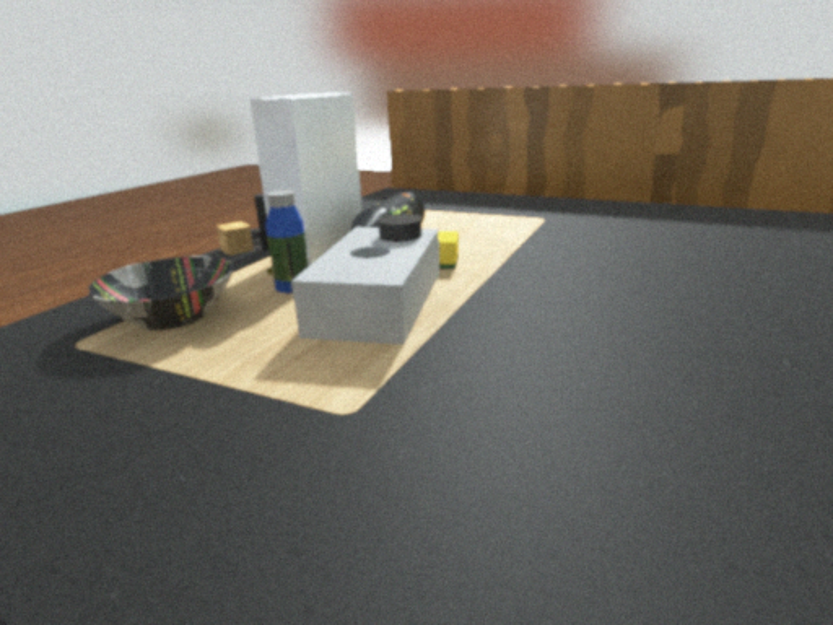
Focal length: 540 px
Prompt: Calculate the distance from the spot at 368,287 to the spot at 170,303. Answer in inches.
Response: About 8 inches

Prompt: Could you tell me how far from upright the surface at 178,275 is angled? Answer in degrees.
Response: About 37 deg

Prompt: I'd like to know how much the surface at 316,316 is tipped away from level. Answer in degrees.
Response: About 90 deg

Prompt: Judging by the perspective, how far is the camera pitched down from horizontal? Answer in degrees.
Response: About 23 deg

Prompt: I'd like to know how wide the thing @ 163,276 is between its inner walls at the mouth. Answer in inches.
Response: About 5 inches

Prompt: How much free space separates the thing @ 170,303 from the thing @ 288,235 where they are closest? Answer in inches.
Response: About 2 inches

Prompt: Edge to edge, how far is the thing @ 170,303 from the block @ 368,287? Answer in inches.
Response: About 3 inches

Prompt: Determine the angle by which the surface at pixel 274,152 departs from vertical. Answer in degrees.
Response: About 0 deg

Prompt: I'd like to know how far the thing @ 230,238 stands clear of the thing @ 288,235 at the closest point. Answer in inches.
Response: About 7 inches

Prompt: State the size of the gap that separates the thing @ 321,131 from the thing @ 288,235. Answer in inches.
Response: About 2 inches

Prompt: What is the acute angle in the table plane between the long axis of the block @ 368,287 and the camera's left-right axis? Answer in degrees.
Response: About 78 deg

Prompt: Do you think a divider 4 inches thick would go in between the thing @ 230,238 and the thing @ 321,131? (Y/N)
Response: N

